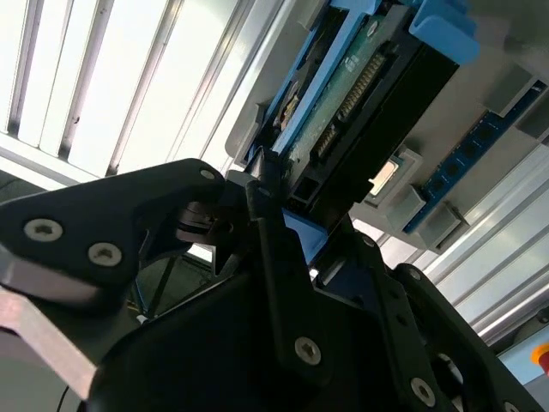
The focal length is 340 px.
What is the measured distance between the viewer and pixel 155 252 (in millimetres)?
98

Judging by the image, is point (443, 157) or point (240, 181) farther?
point (443, 157)

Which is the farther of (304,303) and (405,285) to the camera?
(405,285)

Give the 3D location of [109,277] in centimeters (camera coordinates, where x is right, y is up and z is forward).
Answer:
(-3.1, -1.4, 6.3)

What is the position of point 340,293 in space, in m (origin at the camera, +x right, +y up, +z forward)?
(0.022, -0.029, 0.112)

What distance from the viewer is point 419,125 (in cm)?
25.1

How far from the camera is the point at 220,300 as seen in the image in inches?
2.94

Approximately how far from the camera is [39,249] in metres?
0.061

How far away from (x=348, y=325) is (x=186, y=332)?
4.2 cm

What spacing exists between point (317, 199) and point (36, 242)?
0.255 feet

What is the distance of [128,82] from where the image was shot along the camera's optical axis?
9.83 inches

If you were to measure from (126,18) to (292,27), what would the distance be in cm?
11.2

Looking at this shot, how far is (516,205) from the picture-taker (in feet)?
0.966

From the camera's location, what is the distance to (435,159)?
0.871 feet

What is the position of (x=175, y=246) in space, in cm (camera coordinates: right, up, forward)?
(-2.9, -1.3, 10.3)

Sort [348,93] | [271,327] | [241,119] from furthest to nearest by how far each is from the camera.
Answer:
1. [241,119]
2. [348,93]
3. [271,327]

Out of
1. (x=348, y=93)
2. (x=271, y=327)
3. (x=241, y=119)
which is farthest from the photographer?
(x=241, y=119)

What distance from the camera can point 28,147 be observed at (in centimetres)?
27.6

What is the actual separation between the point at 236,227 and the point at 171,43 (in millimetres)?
182

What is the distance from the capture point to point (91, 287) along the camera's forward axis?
0.200ft

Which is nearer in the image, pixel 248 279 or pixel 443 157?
pixel 248 279

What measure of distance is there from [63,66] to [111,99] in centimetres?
3.7
